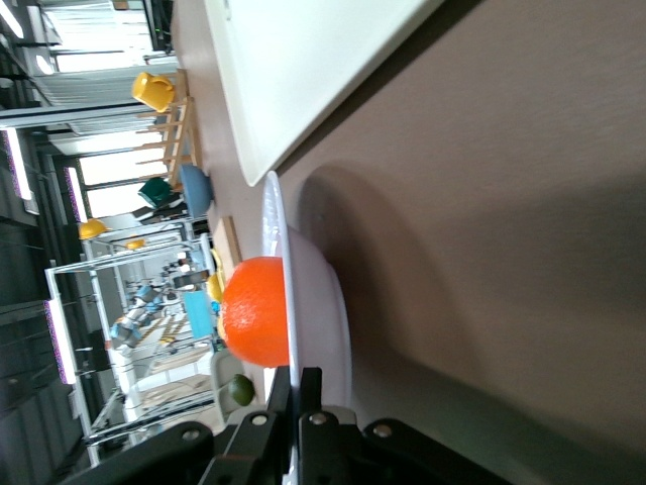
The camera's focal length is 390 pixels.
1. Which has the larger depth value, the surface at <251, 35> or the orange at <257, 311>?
the surface at <251, 35>
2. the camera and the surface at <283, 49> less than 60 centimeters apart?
yes
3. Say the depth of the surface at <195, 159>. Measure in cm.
102.4 centimeters
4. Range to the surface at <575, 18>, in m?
0.082 meters
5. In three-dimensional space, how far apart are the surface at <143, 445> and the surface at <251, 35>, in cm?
28.9 centimeters
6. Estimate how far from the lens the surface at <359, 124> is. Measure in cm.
17.9 centimeters
